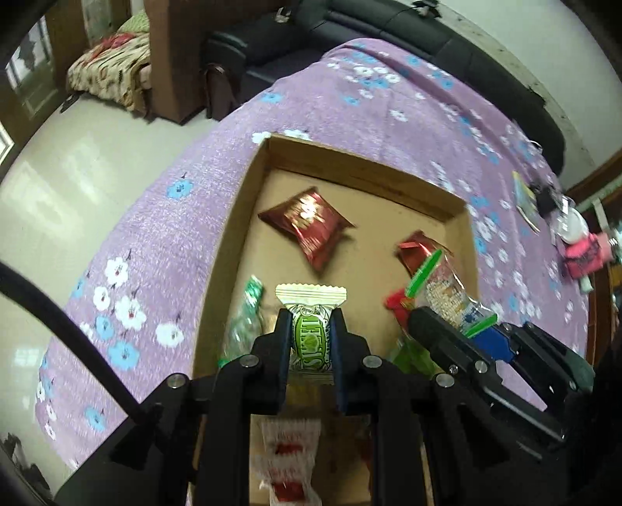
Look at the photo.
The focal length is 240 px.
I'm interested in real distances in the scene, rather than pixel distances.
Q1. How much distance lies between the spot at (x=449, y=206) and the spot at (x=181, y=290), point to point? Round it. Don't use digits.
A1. Twenty-four centimetres

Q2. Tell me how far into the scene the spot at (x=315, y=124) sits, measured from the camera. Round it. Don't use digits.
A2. Twenty-two centimetres

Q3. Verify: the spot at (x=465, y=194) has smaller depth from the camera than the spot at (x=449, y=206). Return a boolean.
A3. False

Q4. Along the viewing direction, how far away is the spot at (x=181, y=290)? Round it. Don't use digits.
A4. Fifteen centimetres

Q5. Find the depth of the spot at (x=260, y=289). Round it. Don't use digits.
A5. Sixteen centimetres

